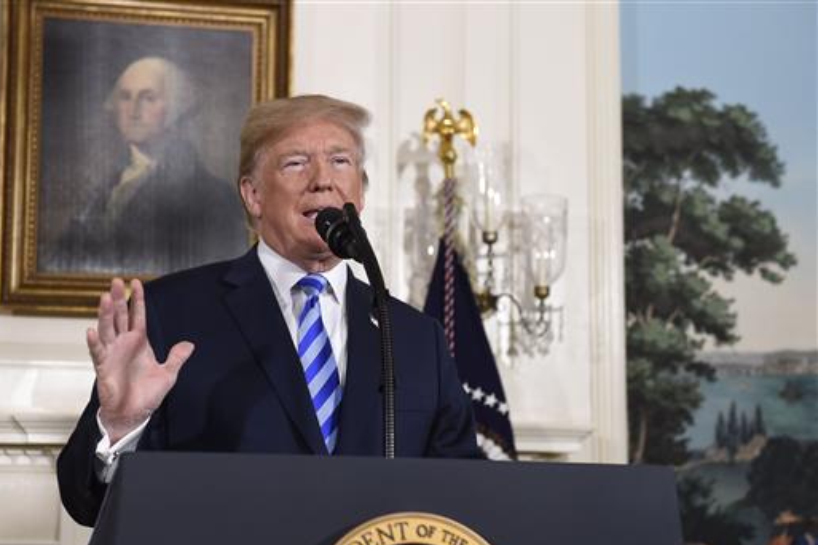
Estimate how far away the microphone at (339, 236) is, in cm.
216.2
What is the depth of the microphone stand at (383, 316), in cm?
200.8
